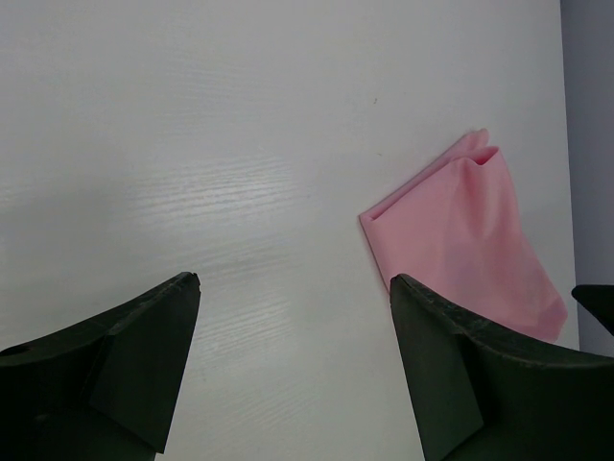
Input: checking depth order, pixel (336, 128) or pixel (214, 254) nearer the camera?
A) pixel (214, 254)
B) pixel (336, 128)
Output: A
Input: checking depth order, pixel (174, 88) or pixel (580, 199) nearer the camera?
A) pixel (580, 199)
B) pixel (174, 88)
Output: B
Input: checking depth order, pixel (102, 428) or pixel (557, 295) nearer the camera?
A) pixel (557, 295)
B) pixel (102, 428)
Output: B
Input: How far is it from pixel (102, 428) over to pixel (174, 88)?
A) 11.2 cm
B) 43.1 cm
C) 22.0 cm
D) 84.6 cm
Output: C
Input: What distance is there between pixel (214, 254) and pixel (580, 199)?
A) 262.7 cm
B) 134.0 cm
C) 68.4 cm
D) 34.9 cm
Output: C
